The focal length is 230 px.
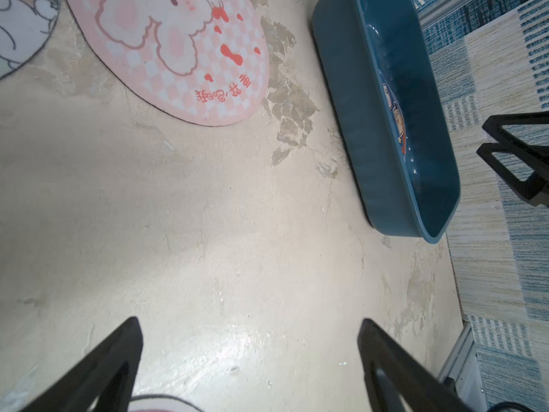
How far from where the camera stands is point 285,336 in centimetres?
22.1

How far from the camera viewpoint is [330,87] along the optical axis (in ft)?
1.028

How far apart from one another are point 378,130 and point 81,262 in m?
0.307

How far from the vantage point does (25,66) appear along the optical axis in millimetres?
116

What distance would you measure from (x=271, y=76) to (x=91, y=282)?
9.29 inches

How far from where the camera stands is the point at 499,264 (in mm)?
570

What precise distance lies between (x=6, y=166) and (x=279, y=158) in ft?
0.655

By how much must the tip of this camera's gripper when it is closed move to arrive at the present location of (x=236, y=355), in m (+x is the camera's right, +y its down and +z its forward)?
(-0.024, 0.063, 0.088)

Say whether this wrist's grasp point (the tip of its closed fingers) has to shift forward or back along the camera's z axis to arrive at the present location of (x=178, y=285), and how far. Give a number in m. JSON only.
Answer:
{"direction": "forward", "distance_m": 0.064}

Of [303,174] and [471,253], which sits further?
[471,253]

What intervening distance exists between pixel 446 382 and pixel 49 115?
0.660 metres

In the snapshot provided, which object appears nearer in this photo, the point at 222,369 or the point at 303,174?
the point at 222,369

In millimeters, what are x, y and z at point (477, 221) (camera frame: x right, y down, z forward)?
(475, 34, 585)

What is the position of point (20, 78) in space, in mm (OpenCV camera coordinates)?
(-141, -66, 114)

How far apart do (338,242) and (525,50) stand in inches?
23.09

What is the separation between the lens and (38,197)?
11.6cm

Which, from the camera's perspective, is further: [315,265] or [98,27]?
[315,265]

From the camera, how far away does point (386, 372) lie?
8.2 cm

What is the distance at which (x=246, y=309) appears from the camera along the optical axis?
0.196m

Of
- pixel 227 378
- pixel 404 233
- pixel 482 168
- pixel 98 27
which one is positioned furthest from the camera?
pixel 482 168

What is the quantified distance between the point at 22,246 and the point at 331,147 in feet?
0.988

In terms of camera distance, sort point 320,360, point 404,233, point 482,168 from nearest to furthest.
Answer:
point 320,360 < point 404,233 < point 482,168

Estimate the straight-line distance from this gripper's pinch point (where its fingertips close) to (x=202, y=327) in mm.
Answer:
93

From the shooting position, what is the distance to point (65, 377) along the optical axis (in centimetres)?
6.2

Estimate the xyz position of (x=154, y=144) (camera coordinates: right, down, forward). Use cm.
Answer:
(-8.7, -4.2, 16.0)

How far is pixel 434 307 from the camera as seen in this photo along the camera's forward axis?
1.559 feet

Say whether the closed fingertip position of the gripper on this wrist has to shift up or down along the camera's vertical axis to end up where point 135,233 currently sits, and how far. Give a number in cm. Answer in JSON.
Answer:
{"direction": "up", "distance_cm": 3.1}
